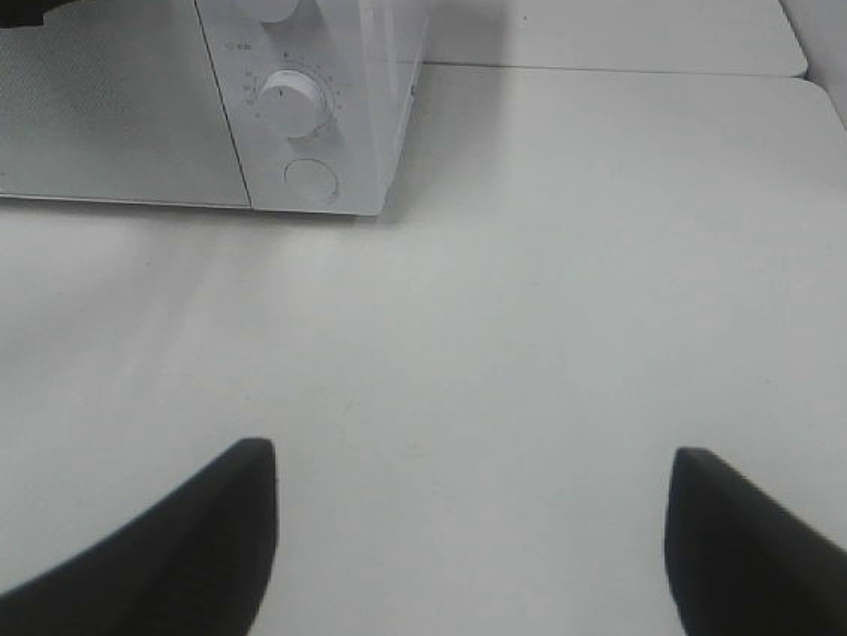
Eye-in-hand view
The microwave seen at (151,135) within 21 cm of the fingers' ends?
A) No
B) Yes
A
